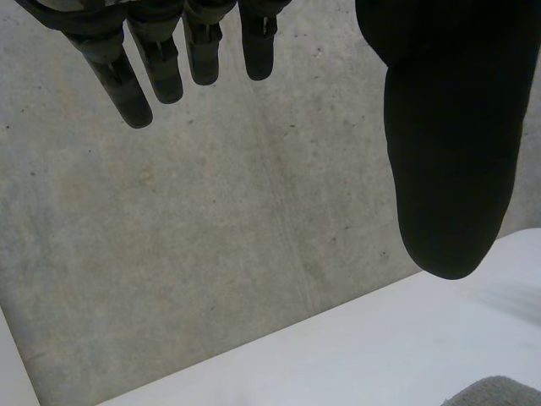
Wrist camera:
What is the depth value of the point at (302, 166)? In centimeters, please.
Somewhere near 74.3 cm.
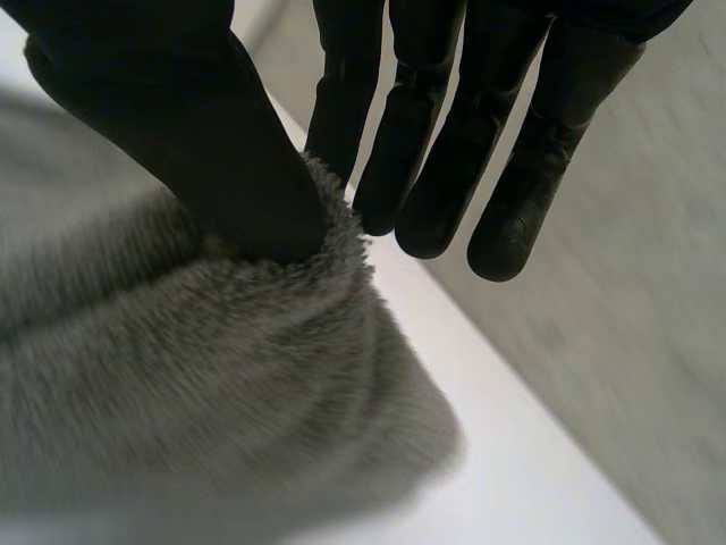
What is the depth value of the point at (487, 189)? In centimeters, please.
Somewhere near 63.8 cm.
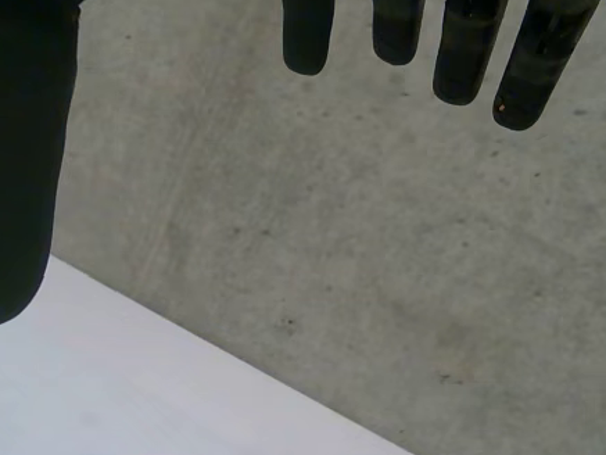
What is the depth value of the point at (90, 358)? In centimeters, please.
Somewhere near 56.4 cm.
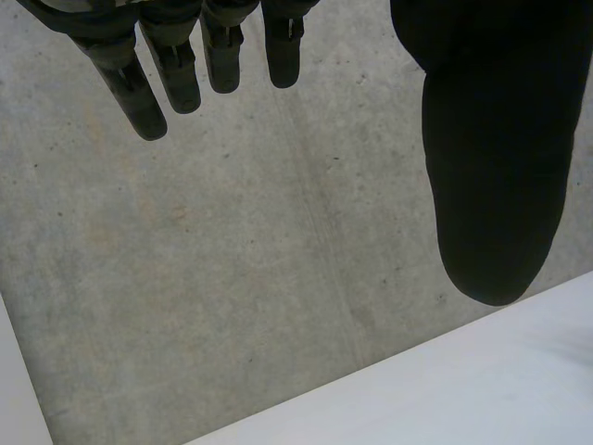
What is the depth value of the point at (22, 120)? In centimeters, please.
Somewhere near 62.9 cm.
